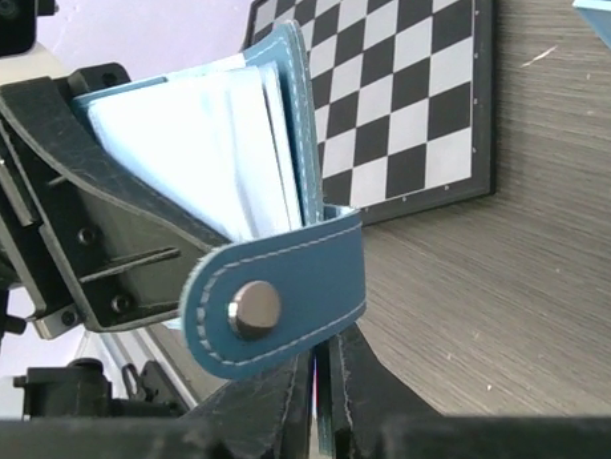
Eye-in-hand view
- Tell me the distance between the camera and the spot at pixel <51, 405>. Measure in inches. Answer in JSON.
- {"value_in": 18.4}
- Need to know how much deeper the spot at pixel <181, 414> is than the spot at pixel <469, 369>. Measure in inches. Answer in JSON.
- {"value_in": 8.5}
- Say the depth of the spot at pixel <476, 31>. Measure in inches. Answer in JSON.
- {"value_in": 15.5}
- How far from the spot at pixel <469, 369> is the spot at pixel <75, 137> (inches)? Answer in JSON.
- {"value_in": 9.9}
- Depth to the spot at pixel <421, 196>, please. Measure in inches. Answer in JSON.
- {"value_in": 15.2}
